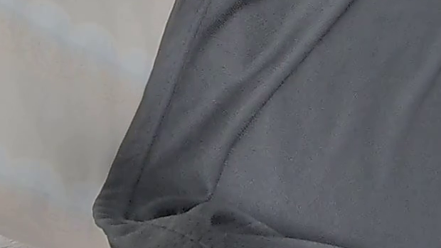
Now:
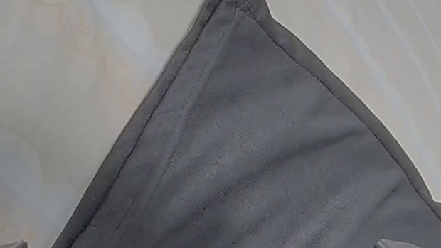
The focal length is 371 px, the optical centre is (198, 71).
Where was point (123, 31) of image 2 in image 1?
out of view
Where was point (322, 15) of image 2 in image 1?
out of view
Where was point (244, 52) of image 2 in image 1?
out of view
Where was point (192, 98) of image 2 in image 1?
out of view
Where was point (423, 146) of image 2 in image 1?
out of view
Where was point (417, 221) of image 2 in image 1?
out of view
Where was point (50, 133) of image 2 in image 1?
out of view
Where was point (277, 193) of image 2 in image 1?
out of view
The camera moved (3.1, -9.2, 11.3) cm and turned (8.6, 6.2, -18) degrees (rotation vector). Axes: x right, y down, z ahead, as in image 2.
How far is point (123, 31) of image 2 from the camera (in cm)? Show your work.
In image 1: out of view, so can't triangulate
Estimated depth ≈ 16.3 cm
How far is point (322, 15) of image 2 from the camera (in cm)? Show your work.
In image 1: out of view, so can't triangulate
Estimated depth ≈ 26.4 cm
